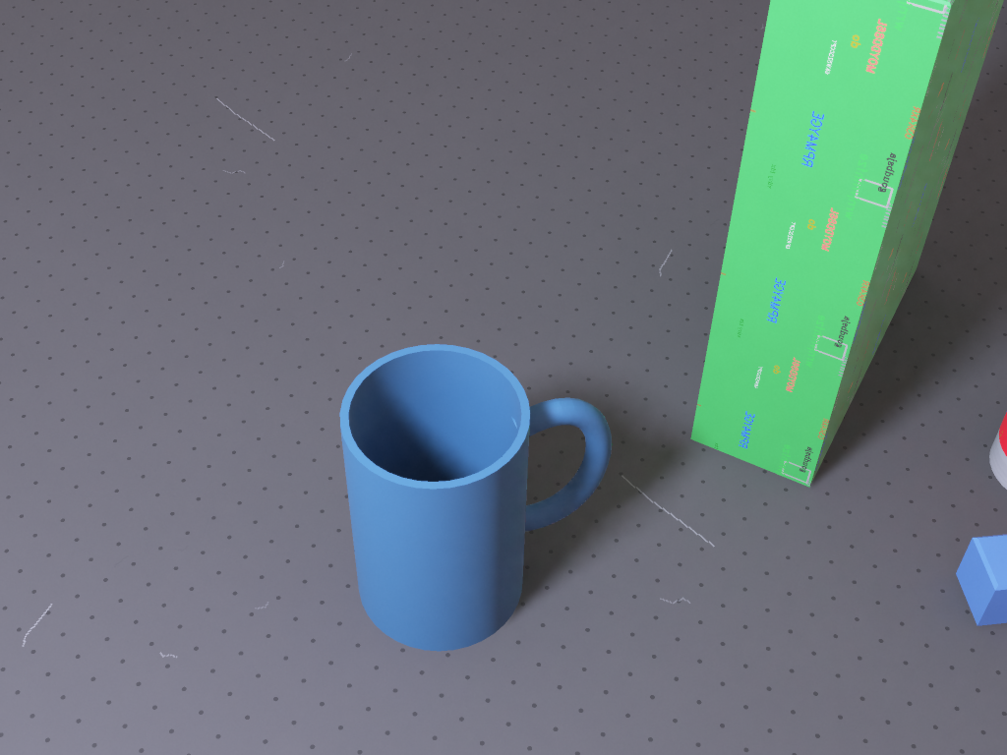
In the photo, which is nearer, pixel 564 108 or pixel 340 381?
pixel 340 381

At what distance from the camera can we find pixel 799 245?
50.0cm

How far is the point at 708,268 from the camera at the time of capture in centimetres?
67.5

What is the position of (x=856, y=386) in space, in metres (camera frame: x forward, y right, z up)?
(0.610, 0.155, -0.004)

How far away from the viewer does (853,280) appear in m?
0.50

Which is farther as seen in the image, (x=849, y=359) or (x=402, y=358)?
(x=849, y=359)

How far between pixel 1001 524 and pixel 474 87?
37.1 cm

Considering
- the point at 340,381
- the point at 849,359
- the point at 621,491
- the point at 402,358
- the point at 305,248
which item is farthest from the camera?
the point at 305,248

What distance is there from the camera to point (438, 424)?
526 mm

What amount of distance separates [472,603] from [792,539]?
0.14 metres

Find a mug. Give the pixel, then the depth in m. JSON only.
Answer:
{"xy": [459, 529], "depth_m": 0.473}

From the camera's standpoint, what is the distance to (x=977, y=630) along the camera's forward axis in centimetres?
54.0

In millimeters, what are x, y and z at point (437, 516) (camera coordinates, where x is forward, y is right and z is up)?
(465, -22, -47)

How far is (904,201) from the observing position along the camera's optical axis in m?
0.50

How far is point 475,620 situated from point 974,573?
195 millimetres

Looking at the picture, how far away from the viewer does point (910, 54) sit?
0.43 m

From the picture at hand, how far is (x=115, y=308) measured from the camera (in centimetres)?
65.1

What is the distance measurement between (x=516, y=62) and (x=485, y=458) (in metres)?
0.33
